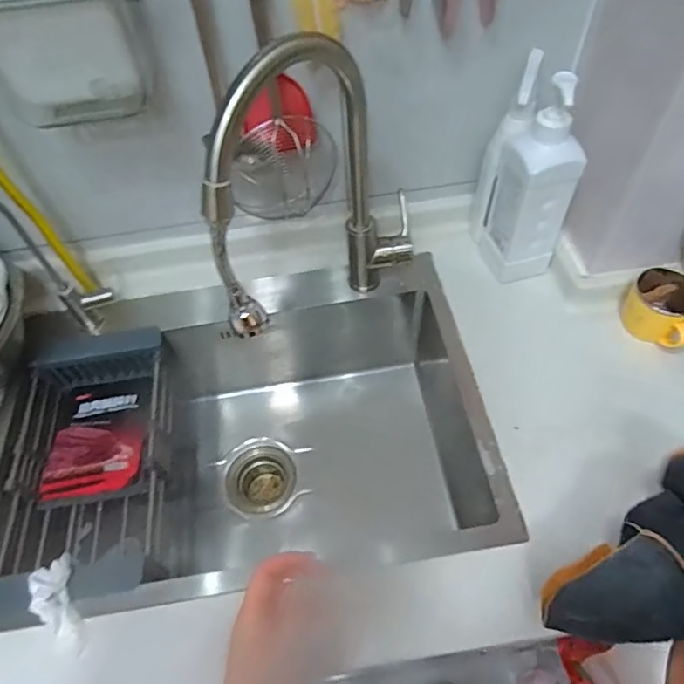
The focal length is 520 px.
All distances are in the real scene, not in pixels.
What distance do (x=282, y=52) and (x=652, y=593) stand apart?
51.9cm

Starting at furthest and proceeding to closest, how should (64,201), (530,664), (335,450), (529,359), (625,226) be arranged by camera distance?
(530,664), (335,450), (64,201), (529,359), (625,226)

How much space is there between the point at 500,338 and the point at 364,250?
0.227 metres

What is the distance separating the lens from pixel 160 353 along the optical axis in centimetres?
76.6

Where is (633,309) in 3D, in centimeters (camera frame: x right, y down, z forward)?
(39.1, -4.4, 69.2)

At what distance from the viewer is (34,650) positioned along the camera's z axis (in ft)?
1.752

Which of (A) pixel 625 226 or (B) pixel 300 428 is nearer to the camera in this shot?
(A) pixel 625 226

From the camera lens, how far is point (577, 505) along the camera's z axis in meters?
0.585

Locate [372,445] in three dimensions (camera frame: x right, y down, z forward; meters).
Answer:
(0.052, 0.179, 0.892)

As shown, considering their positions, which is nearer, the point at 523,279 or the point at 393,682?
the point at 523,279

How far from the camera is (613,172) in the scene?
617 mm

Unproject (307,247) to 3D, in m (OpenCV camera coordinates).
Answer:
(-0.056, -0.154, 0.841)

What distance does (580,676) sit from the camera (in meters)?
0.645

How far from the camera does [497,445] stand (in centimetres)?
63.5

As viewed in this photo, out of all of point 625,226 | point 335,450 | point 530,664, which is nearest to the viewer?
point 625,226

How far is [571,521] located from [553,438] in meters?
0.106

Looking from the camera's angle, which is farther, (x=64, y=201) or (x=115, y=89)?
(x=64, y=201)

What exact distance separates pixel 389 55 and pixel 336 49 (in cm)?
15.9

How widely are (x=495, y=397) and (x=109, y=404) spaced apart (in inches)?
22.11

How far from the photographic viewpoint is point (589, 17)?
0.617 meters

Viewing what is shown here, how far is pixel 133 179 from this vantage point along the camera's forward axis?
81.1 centimetres

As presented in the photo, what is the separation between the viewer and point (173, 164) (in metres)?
0.821

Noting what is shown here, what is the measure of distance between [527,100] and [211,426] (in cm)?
67.7
